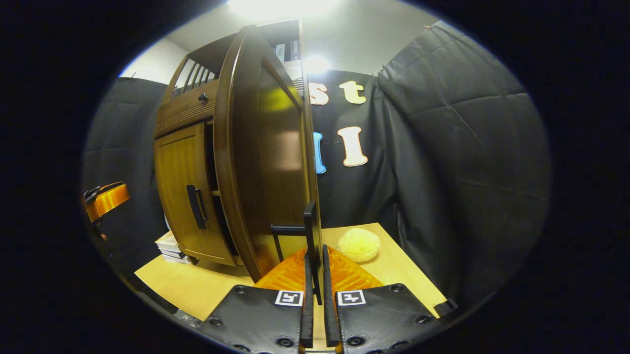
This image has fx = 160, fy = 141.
(1) The point at <325, 83> vs the point at <419, 239>: is the first one nearer the camera?
a: Yes
b: No
Solution: b
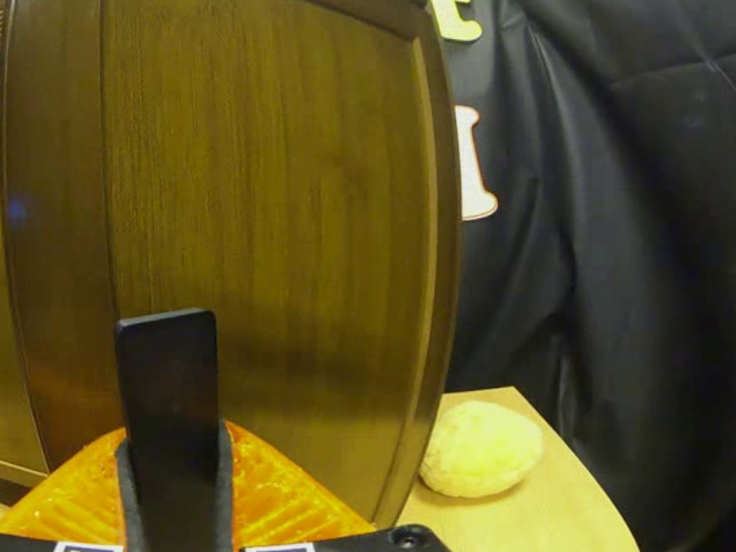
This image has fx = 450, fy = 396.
(2) The point at <444, 19> vs the point at <43, 551>: is the first one nearer the camera?
a: Yes
b: No
Solution: b
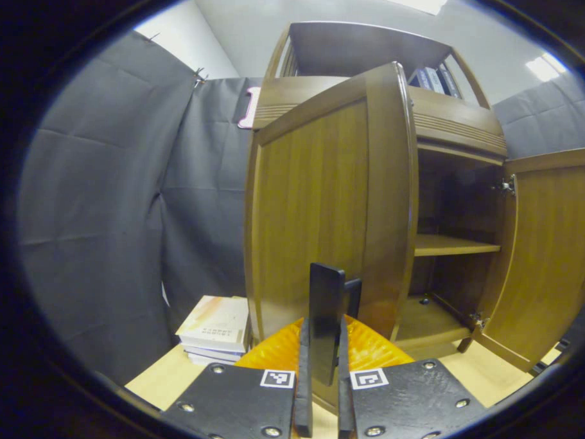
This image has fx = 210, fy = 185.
(3) The point at <372, 222> vs the point at <198, 166>: is the first one nearer the camera?
a: Yes
b: No
Solution: a
